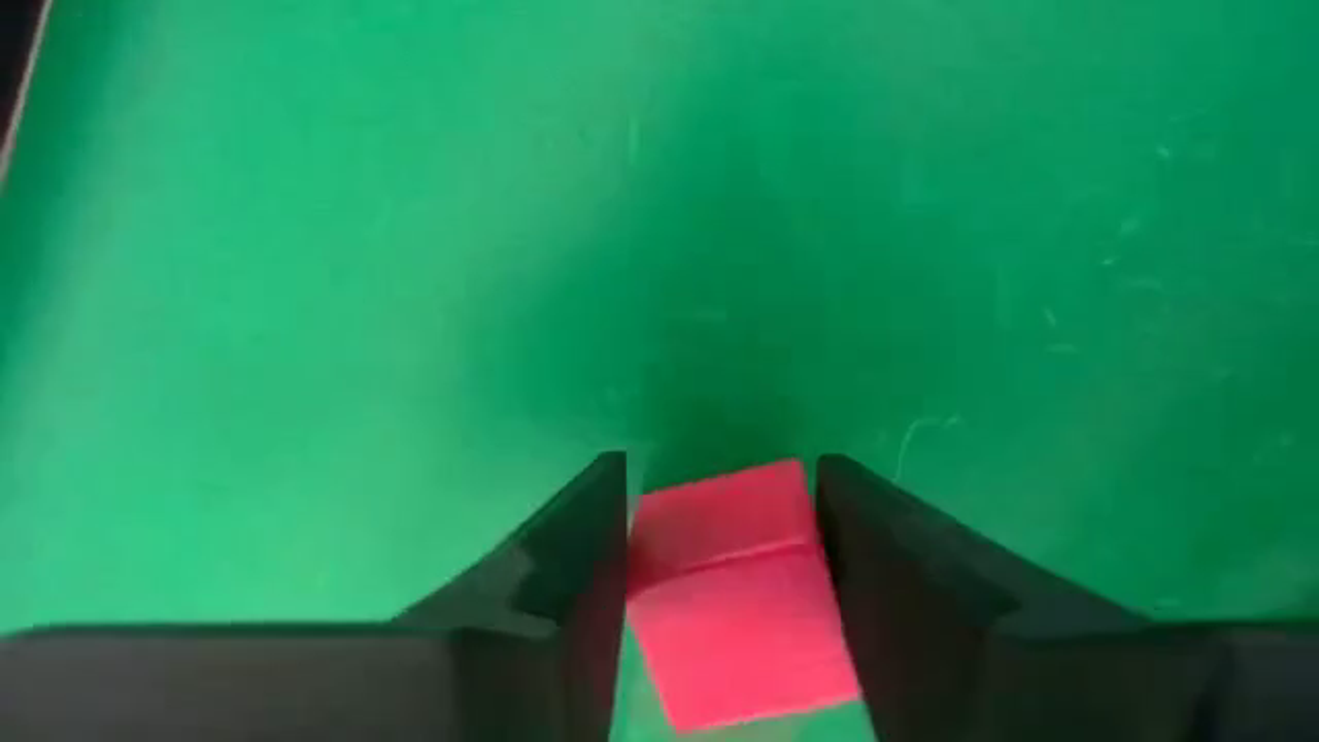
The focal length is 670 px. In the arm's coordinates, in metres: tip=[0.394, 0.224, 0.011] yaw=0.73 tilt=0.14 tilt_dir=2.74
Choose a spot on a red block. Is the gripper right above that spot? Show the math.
Red block: at (726, 594)
Spot straight below the gripper: (726, 494)
Offset right in the image ≈ -0.001 m
Offset up in the image ≈ -0.007 m
Image right, in the arm's axes = (cos(yaw), sin(yaw)) = (cos(0.73), sin(0.73)) = (0.745, 0.667)
Image up, in the arm's axes = (-sin(yaw), cos(yaw)) = (-0.667, 0.745)
Move = offset right · image right + offset up · image up = -0.001 · (0.745, 0.667) + (-0.007) · (-0.667, 0.745) = (0.004, -0.006) m
New position = tip + move = (0.394, 0.224) + (0.004, -0.006) = (0.398, 0.218) m
Length of the move = √(0.004² + (-0.006)²) = 0.007 m
Lined up (within 0.02 m)? 0.007 < 0.02, so yes
